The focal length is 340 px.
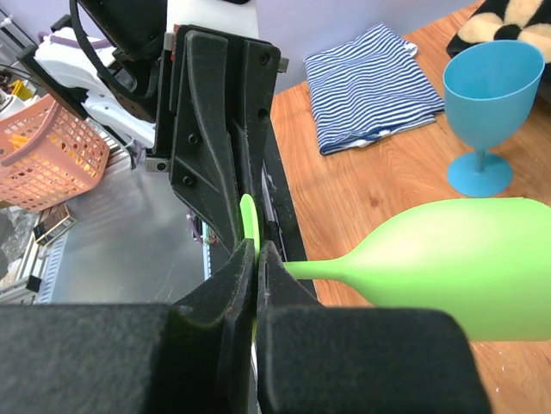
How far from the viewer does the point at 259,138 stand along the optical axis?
0.198 m

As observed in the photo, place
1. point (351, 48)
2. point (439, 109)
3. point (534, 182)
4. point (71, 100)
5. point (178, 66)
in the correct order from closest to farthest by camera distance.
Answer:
1. point (178, 66)
2. point (534, 182)
3. point (71, 100)
4. point (439, 109)
5. point (351, 48)

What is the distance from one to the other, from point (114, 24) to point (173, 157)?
0.335ft

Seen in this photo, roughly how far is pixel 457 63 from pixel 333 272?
29.8 centimetres

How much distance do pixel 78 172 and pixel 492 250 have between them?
2.606 ft

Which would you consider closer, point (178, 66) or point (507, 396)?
point (178, 66)

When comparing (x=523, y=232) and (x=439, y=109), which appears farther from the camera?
(x=439, y=109)

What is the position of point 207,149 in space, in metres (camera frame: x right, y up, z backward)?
(-0.036, 0.031, -0.187)

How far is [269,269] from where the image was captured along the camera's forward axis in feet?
0.342

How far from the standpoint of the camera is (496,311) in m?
0.152

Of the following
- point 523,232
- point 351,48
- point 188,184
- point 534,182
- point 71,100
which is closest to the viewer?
point 523,232

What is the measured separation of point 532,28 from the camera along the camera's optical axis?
0.371 metres

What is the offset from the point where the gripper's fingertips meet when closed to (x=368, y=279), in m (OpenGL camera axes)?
(0.053, -0.017, -0.015)

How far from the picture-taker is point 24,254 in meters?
0.749

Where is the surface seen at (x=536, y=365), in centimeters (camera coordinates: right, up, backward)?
(25.0, -15.2, -31.5)

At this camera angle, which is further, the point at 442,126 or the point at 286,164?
the point at 286,164

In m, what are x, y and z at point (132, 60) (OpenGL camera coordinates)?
(-0.107, 0.109, -0.252)

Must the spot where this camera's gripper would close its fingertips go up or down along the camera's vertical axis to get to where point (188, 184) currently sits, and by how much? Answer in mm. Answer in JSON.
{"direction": "up", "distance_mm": 33}

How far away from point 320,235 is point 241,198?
32.0 cm

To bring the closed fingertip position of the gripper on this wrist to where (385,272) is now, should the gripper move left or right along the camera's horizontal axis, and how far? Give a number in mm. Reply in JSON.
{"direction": "right", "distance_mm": 60}

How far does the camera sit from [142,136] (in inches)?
18.28

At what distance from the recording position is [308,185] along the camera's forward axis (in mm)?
543

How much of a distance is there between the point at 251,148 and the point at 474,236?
123mm

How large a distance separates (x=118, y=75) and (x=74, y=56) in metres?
0.118

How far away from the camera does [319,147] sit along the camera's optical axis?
0.561m

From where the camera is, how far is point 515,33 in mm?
385

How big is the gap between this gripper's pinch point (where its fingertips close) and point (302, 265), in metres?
0.030
